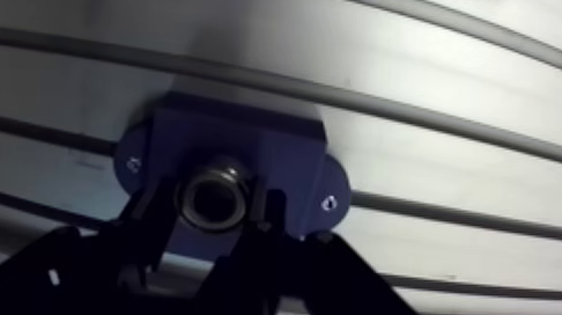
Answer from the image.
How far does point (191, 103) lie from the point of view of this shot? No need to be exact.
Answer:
about 0.19 metres
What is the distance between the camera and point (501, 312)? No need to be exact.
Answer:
about 0.27 metres
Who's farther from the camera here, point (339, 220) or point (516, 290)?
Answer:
point (516, 290)
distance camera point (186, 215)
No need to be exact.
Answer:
about 0.18 metres
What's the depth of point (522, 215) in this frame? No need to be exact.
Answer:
about 0.23 metres
